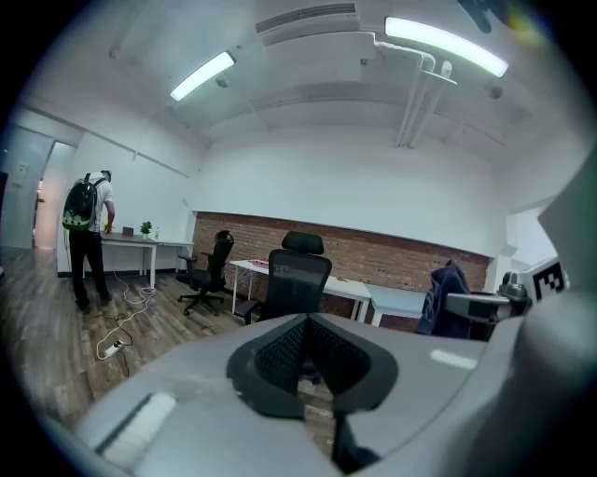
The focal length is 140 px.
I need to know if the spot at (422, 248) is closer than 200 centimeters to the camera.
yes

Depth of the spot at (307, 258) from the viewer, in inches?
42 inches

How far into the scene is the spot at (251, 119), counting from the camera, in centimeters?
184 centimeters

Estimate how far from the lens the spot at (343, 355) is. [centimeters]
7 centimeters

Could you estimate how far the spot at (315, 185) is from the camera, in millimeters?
1701 millimeters

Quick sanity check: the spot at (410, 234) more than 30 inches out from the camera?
yes

